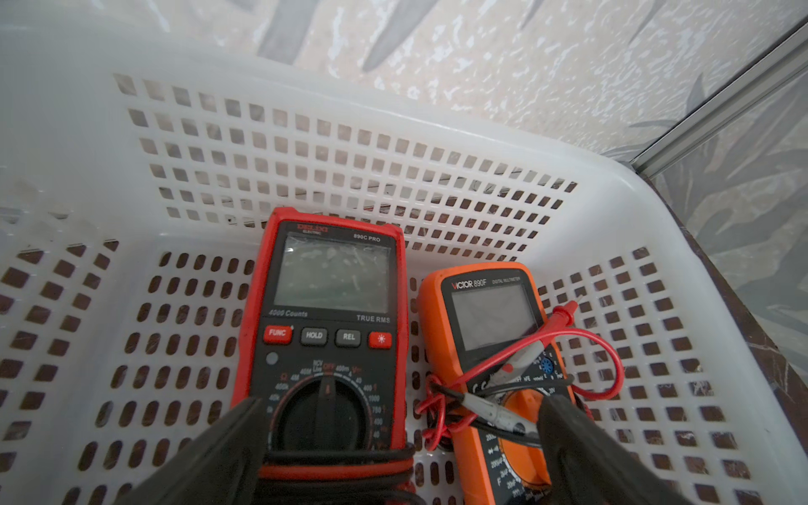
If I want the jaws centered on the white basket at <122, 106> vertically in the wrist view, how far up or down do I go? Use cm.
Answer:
8 centimetres up.
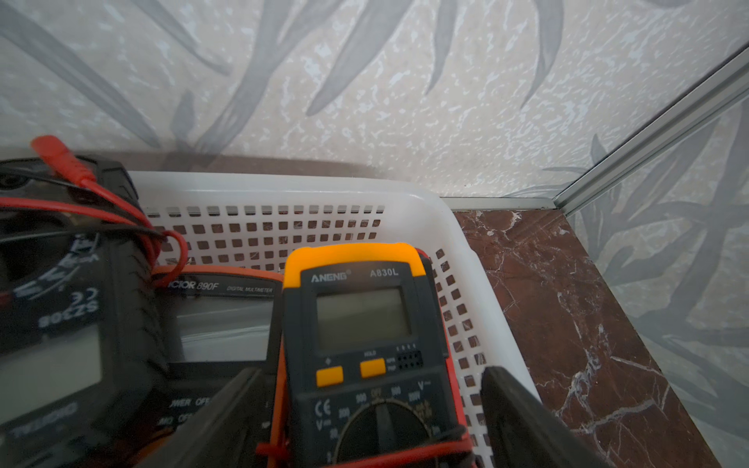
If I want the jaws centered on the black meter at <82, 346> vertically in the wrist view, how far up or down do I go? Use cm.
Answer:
2 centimetres up.
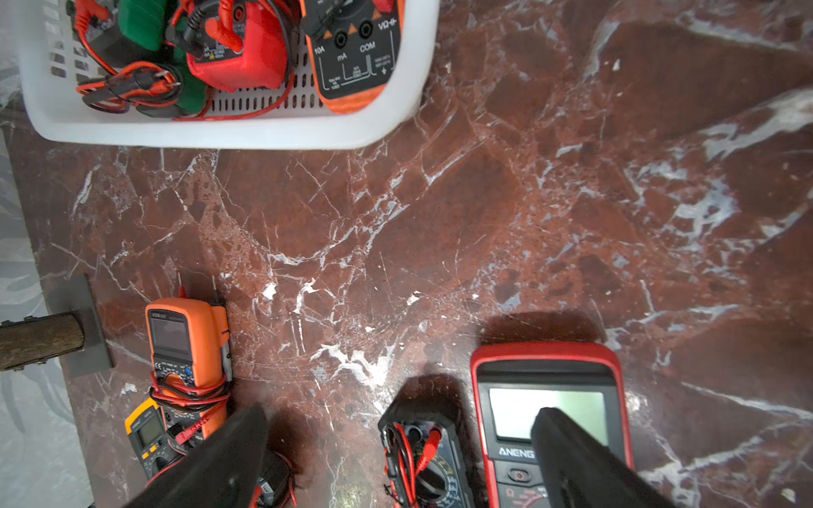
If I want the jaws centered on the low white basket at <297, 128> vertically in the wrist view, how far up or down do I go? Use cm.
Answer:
8 centimetres up.
